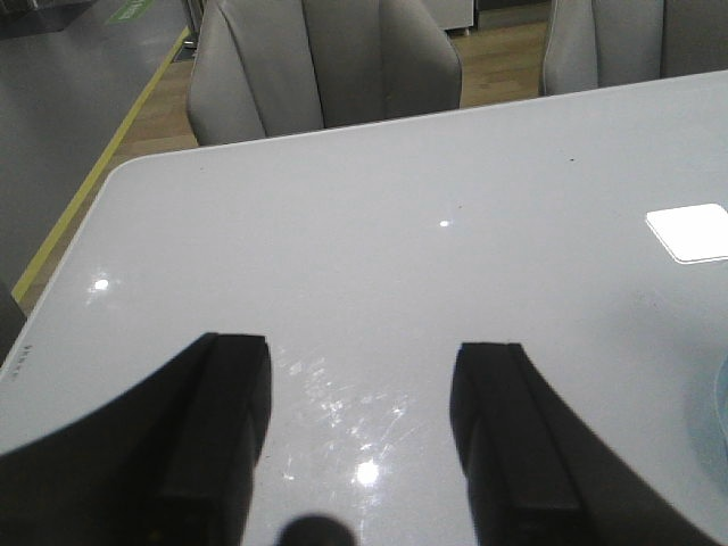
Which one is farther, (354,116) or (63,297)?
(354,116)

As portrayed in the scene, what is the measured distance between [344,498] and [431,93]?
77.8 cm

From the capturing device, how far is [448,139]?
76.7 cm

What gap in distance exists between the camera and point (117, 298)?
596 mm

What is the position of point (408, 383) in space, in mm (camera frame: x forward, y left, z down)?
(460, -36, 112)

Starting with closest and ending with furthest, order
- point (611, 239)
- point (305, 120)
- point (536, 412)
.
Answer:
point (536, 412)
point (611, 239)
point (305, 120)

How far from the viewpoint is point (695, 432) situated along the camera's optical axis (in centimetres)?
39.4

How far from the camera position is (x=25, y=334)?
57.0 cm

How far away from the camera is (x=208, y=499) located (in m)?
0.07

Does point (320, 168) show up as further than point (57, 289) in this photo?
Yes

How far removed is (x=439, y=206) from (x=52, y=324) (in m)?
0.43

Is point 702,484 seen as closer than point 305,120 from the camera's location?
Yes

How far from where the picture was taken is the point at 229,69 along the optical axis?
993 mm

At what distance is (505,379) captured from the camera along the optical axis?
0.324 feet

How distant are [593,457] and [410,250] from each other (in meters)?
0.52

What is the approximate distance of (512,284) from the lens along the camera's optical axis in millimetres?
534

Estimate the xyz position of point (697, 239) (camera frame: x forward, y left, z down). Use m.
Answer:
(0.547, -0.324, -0.008)

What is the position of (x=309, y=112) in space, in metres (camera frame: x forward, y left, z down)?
(1.096, 0.108, -0.266)

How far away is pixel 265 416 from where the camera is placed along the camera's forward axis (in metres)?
0.11

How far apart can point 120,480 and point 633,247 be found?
56.5 centimetres

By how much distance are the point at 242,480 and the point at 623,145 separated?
71.4cm

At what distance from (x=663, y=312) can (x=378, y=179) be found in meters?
0.36

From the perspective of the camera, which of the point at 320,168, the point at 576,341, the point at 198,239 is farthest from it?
the point at 320,168
